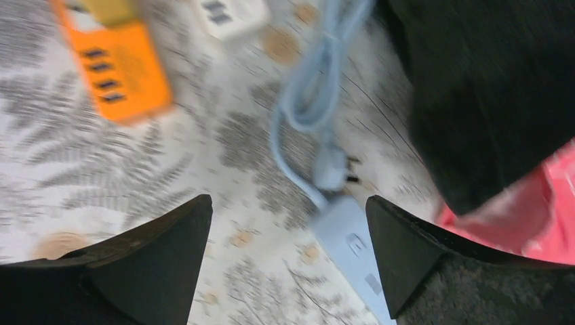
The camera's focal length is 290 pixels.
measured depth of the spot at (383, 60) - 10.8 inches.
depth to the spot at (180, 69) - 9.2 inches.
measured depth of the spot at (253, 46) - 9.8 inches.
